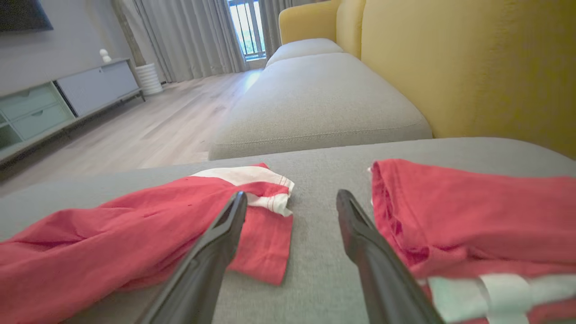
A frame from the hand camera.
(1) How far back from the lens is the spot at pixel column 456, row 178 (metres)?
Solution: about 0.192 m
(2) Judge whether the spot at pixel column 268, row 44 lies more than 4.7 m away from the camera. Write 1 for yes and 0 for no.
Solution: 0
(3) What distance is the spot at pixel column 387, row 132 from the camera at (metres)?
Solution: about 0.492 m
